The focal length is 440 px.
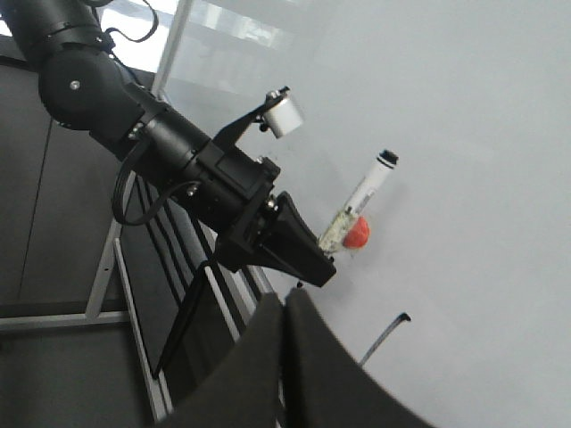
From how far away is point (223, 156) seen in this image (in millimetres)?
309

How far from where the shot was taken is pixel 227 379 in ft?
0.238

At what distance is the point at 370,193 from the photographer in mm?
330

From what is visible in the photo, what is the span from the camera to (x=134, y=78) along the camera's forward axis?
12.86 inches

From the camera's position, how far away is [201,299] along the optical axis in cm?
68.3

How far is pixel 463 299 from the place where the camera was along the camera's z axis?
31.0 cm

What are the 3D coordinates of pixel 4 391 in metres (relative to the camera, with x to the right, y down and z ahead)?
(-0.672, 0.443, 1.038)

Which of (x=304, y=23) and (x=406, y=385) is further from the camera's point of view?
(x=304, y=23)

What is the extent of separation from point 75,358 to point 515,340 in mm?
1189

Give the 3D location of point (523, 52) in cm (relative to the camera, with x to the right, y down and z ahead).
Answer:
(15.3, -9.9, 28.7)

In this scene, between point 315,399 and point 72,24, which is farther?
point 72,24

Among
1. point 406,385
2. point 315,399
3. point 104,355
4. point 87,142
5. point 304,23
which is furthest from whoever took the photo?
point 104,355

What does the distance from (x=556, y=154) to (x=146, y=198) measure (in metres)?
0.749

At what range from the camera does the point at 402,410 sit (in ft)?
0.209

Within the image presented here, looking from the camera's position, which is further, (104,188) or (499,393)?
(104,188)

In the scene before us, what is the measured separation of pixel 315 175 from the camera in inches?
18.03

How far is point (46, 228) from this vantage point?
99.6 cm

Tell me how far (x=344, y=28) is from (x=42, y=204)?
0.806 m

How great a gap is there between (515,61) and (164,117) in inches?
9.36

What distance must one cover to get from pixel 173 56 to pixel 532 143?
715 millimetres

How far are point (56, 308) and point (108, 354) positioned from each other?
0.193 m

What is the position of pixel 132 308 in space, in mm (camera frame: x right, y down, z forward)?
(-321, 214, 901)

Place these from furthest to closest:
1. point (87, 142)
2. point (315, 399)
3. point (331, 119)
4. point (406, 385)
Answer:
point (87, 142) → point (331, 119) → point (406, 385) → point (315, 399)
